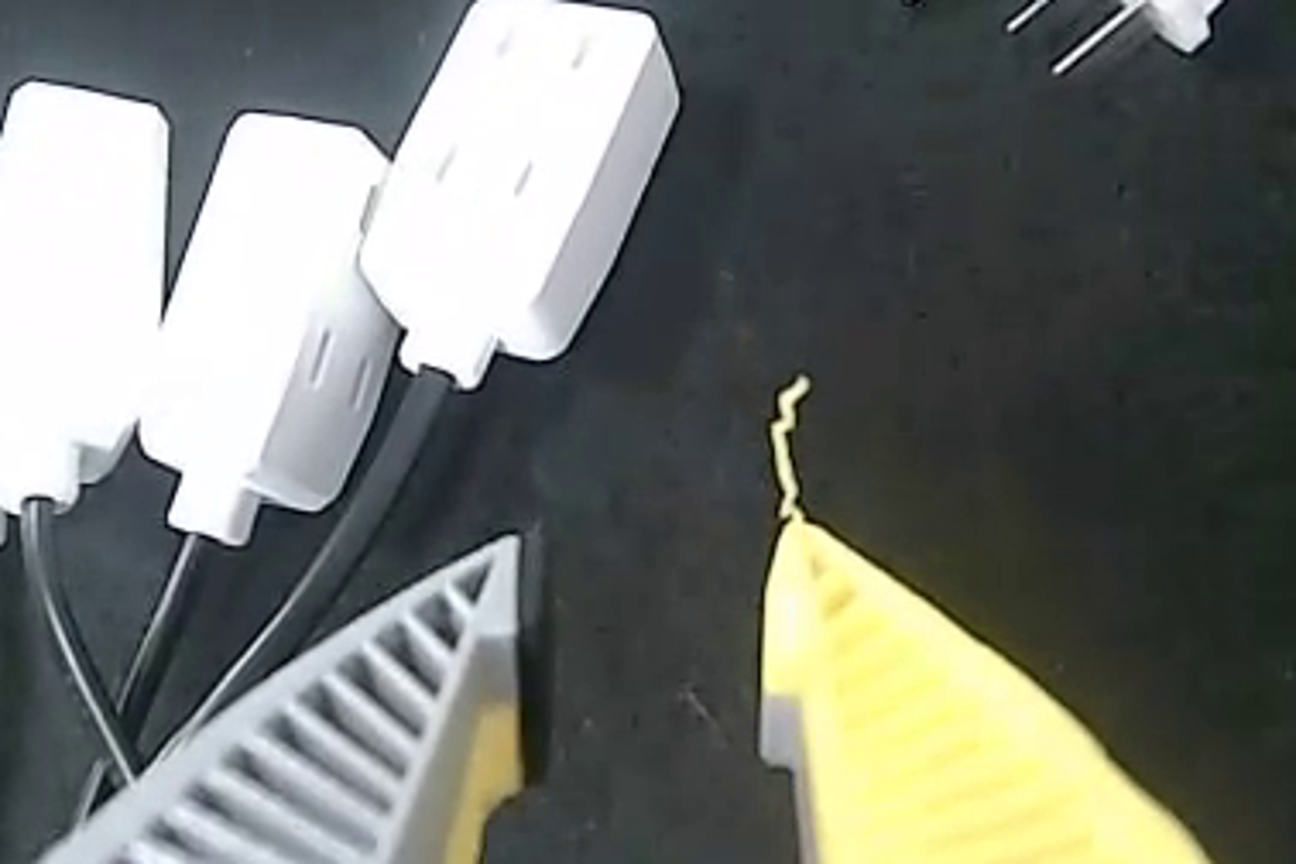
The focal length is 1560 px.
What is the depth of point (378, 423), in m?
0.221
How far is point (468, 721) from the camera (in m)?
0.108
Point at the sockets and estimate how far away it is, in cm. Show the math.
Location: (255, 324)
Edges: (221, 539), (340, 123)
Apparent size = sqrt((340 - 221)**2 + (539 - 123)**2) = 433 px
Actual size ~ 5.8 cm
Distance = focal length * actual size / apparent size = 1560 * 5.8 / 433 = 20.9 cm
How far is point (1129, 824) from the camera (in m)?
0.093
